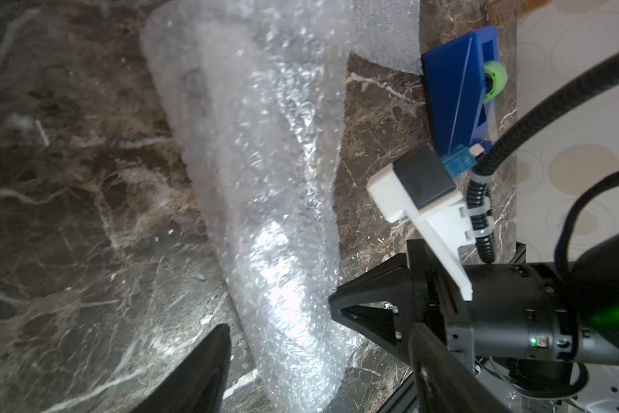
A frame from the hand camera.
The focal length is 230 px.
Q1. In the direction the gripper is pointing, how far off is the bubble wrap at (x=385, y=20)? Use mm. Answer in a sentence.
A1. The remaining forward travel before the fingers are even with the bubble wrap at (x=385, y=20) is 260mm.

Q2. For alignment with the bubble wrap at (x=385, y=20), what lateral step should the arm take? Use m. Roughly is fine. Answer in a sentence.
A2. The left/right gap between the gripper fingers and the bubble wrap at (x=385, y=20) measures 0.08m to the right.

